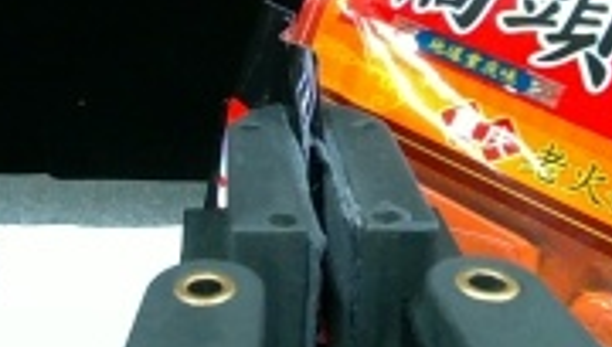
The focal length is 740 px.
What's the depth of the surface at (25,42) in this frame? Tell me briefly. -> Roughly 110.1 cm.
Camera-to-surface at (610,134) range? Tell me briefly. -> Close to 19.5 cm.
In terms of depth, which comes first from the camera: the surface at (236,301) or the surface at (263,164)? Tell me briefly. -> the surface at (236,301)
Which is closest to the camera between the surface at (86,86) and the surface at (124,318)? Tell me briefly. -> The surface at (124,318) is nearer.
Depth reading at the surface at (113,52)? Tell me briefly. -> 114.6 cm.
